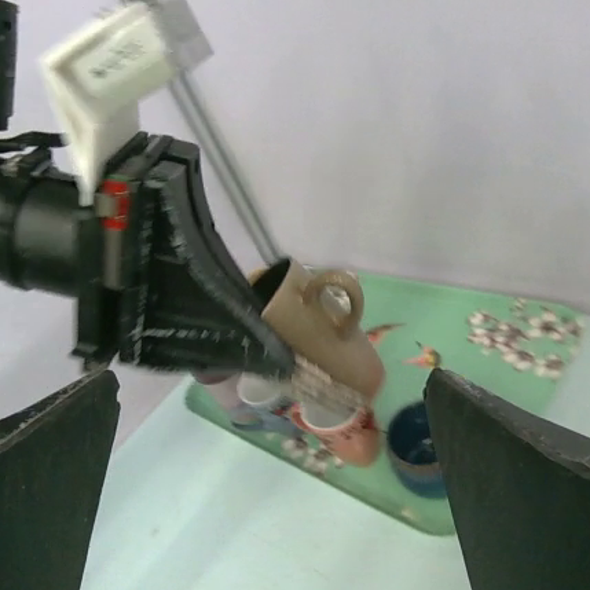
The left/right gap between the gripper fingers and the blue mug at (x=409, y=436) measures 13.4 cm right.
The photo places the blue mug at (x=409, y=436) at a depth of 53.3 cm.
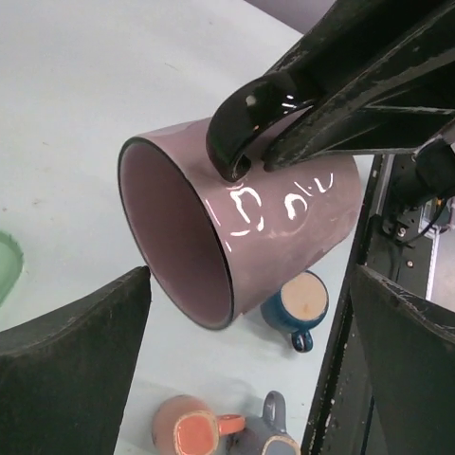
The left/right gap between the gripper fingers and the pink mug at (x=220, y=242) measures 1.0 cm left.
The photo places the pink mug at (x=220, y=242) at a depth of 12.8 cm.
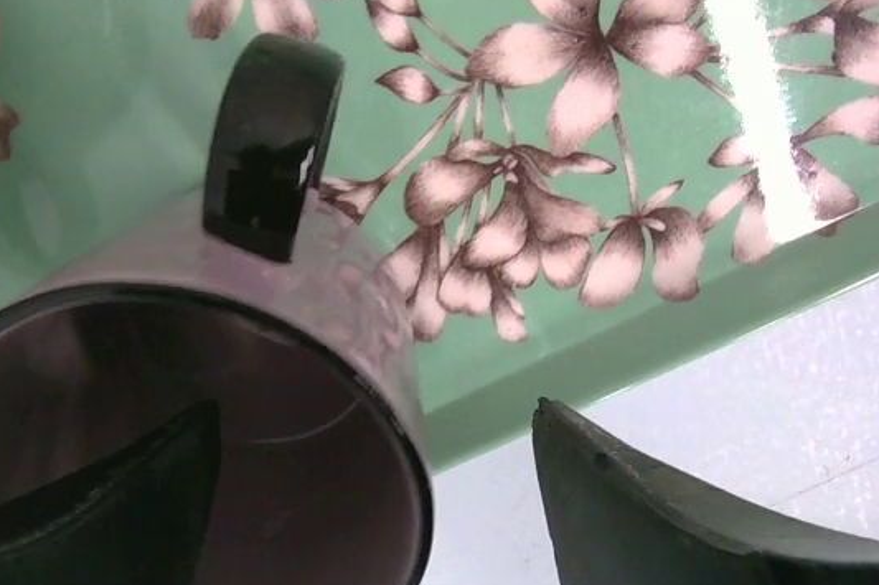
The left/right gap between the gripper fingers and the floral tray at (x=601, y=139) measures 5.8 cm right.
The photo places the floral tray at a depth of 16.6 cm.
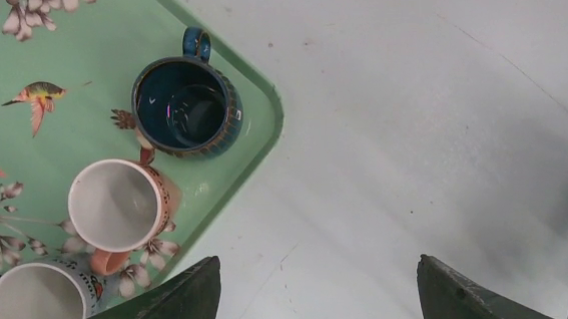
The left/right gap between the gripper fingers and the mug at (x=185, y=104) measures 12.5 cm left.
The photo places the green tray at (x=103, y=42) at a depth of 35.9 cm.
